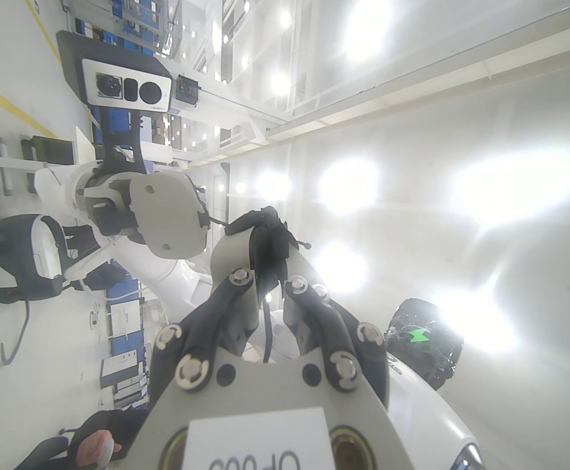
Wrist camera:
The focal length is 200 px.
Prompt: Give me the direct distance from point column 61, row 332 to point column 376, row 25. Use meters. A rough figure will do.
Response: About 6.55 meters

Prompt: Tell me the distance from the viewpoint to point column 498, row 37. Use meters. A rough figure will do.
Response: About 2.33 meters

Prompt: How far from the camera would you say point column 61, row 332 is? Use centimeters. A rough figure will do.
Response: About 250 centimeters

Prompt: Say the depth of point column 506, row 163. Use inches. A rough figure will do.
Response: About 100 inches

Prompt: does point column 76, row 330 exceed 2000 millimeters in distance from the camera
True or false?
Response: True

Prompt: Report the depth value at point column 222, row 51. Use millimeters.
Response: About 5385 millimeters

